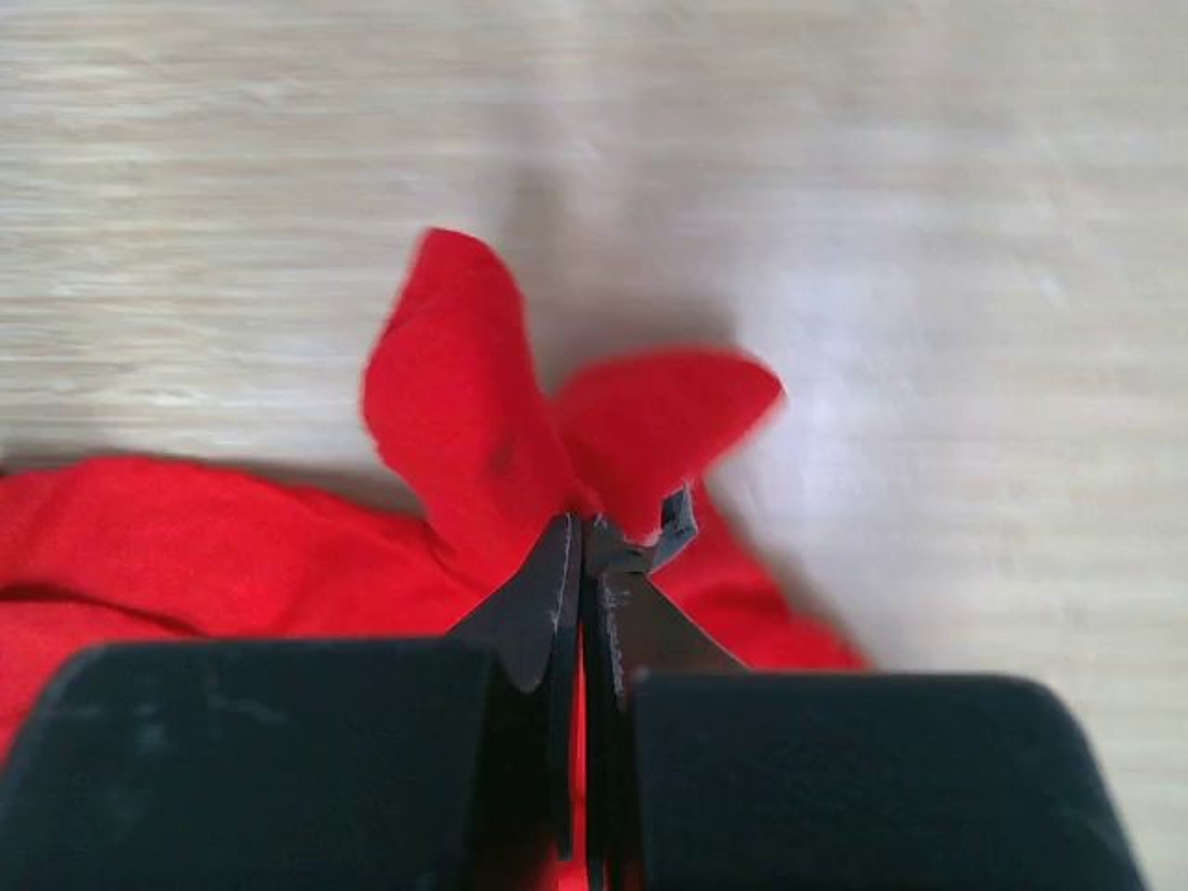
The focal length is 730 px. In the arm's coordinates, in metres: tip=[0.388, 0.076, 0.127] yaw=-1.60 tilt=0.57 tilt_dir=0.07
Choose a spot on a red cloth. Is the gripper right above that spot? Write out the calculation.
Red cloth: pixel (121, 548)
Going straight down, the gripper lands at: (587, 508)
Error right in the image ≈ -0.193 m
Error up in the image ≈ -0.065 m
Image right, in the arm's axes = (cos(yaw), sin(yaw)) = (cos(-1.60), sin(-1.60)) = (-0.029, -1.000)
Image up, in the arm's axes = (-sin(yaw), cos(yaw)) = (1.000, -0.029)
Move = error right * image right + error up * image up = -0.193 * (-0.029, -1.000) + (-0.065) * (1.000, -0.029) = (-0.059, 0.195) m
New position = tip + move = (0.388, 0.076) + (-0.059, 0.195) = (0.329, 0.271) m
Length of the move = sqrt((-0.059)^2 + 0.195^2) = 0.204 m
Lined up (within 0.02 m)? 0.204 >= 0.02, so no
